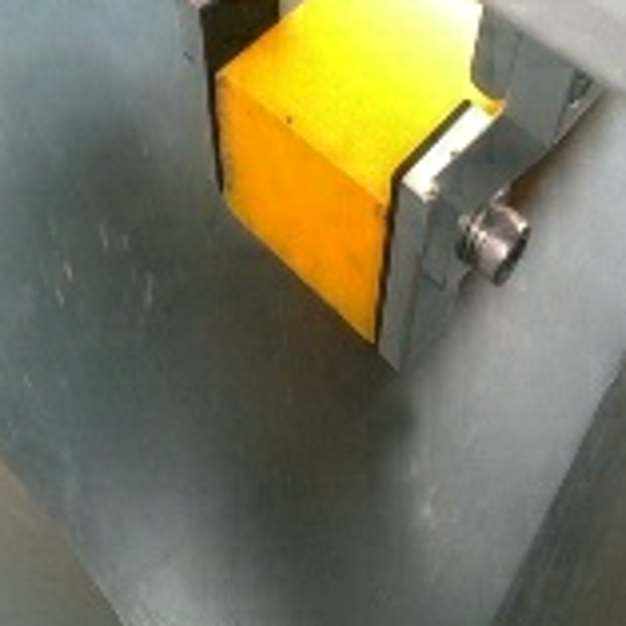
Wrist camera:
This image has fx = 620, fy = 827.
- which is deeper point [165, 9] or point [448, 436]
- It would be point [165, 9].
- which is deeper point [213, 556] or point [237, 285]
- It would be point [237, 285].
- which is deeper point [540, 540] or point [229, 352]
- It would be point [229, 352].
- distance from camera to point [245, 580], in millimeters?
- About 137 mm from the camera.
